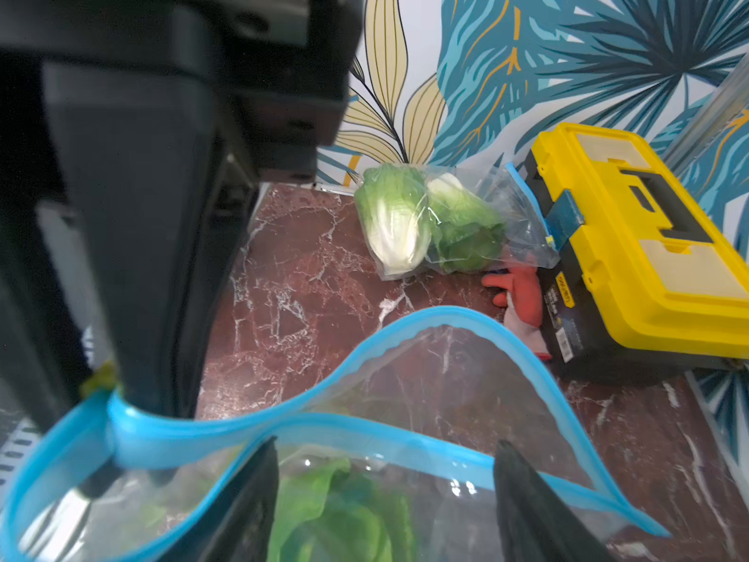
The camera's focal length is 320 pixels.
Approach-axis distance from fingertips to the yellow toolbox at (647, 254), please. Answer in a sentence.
The approach depth from the fingertips to the yellow toolbox at (647, 254) is about 26.0 cm.
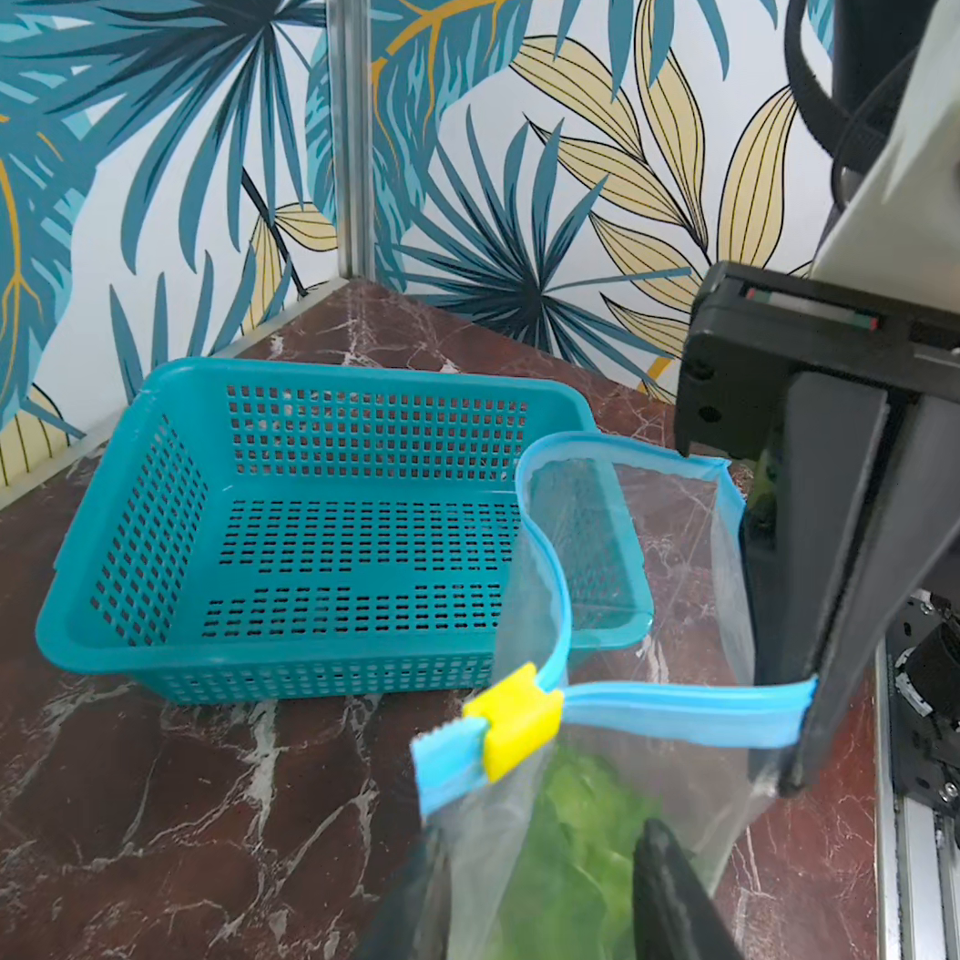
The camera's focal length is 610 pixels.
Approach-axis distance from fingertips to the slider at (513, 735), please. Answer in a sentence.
The approach depth from the fingertips to the slider at (513, 735) is about 0.9 cm.
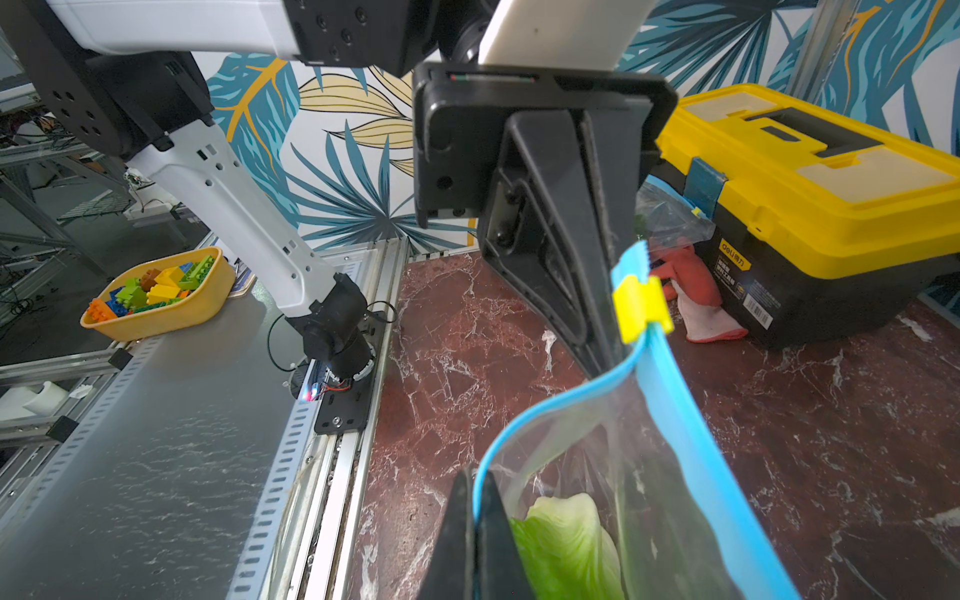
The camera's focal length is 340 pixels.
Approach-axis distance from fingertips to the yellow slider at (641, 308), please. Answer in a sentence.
The approach depth from the fingertips to the yellow slider at (641, 308) is about 0.9 cm.
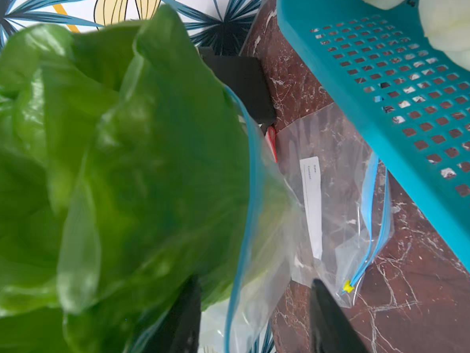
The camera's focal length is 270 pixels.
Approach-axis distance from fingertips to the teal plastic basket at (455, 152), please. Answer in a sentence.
The approach depth from the fingertips to the teal plastic basket at (455, 152) is about 8.1 cm.
